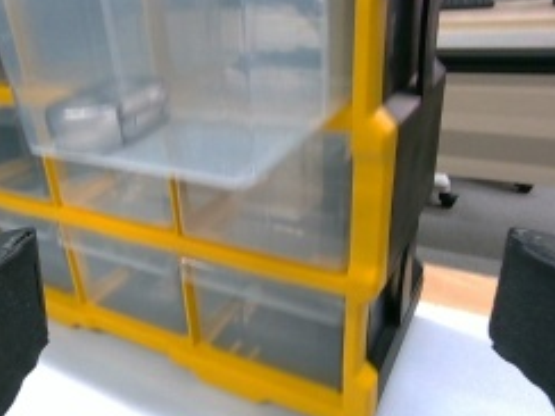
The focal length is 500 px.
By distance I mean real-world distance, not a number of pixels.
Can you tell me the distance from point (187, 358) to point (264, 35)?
25.5cm

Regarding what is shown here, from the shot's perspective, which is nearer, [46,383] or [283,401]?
[283,401]

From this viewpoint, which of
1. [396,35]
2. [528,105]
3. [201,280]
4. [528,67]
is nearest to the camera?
[396,35]

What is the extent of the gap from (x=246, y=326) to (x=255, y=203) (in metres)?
0.097

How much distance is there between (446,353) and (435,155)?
0.492 ft

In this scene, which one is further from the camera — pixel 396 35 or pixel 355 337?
pixel 355 337

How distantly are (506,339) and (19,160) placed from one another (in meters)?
0.379

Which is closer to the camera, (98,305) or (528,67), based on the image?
(98,305)

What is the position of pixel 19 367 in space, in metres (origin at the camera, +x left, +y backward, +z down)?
(0.045, -0.080, 0.028)

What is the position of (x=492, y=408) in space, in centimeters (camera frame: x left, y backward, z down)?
(-14.0, -34.0, 13.2)

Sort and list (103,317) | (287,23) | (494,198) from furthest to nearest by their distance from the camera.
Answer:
(494,198) → (103,317) → (287,23)

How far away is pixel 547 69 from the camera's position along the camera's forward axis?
0.974m

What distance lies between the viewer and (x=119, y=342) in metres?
0.405

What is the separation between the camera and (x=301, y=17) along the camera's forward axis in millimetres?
188

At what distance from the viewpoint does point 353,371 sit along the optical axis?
0.296 m

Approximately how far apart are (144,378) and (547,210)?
1.951 meters

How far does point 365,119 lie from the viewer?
230 mm

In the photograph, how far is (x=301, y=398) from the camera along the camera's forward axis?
0.321 m

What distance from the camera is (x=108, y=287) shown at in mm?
394

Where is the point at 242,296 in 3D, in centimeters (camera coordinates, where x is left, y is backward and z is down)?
(2.3, -31.1, 5.6)

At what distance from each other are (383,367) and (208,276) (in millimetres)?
124

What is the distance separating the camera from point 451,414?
33.5cm

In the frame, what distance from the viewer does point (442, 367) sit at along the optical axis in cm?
37.5
